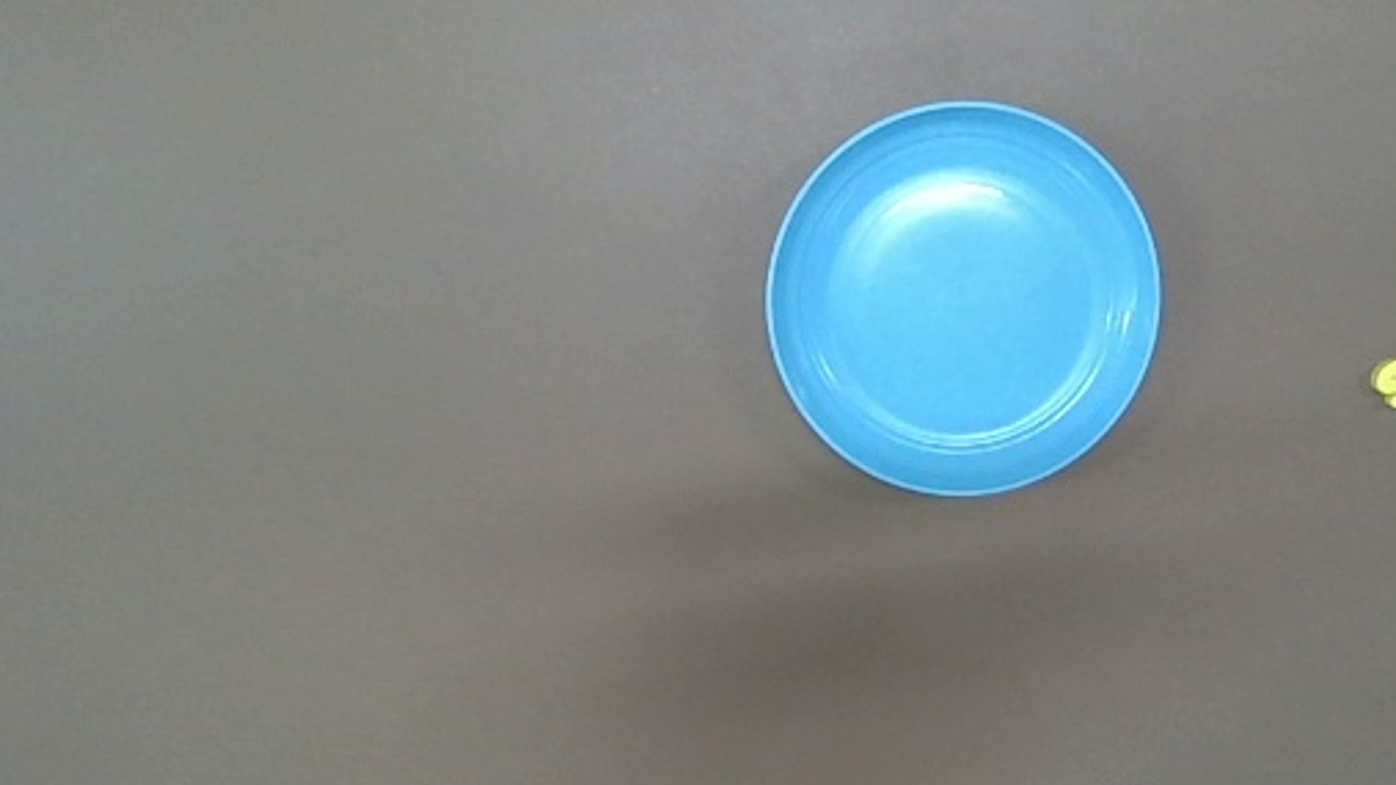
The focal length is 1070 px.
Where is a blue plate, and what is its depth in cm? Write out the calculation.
Pixel: (965, 290)
Edge pixels: (766, 298), (1157, 298)
Size in pixels = 1157 − 766 = 391 px
Physical size ≈ 19.7 cm
Depth = focal length × physical size ÷ size in pixels = 1070 × 19.7 ÷ 391 = 53.9 cm
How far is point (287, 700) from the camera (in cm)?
59.8
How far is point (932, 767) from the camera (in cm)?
60.2
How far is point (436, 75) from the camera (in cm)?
54.1
